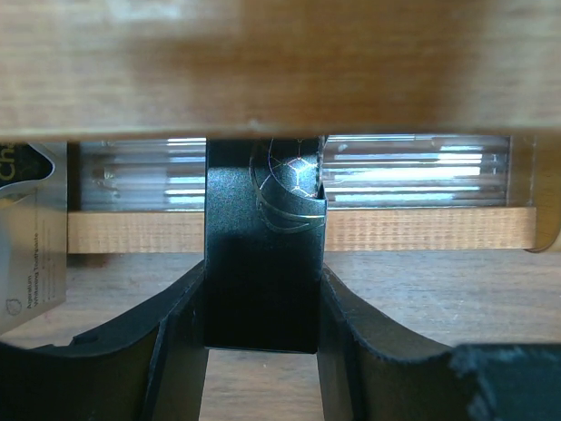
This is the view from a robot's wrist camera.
In the depth comparison of the surface at (47, 218) and the surface at (283, 259), the closer one is the surface at (283, 259).
In the depth comparison of the black toothpaste carton located at (260, 253) and the shelf rails located at (423, 228), the closer one is the black toothpaste carton.
In the depth comparison of the surface at (352, 306) and the surface at (219, 364), the closer one is the surface at (352, 306).
In the depth comparison of the surface at (477, 182) and the surface at (132, 350), the closer one is the surface at (132, 350).
The distance between the lens and the surface at (447, 339) is 19.3 centimeters.
The surface at (283, 259) and the black toothpaste carton located at (260, 253) sit about 0.8 centimeters from each other.
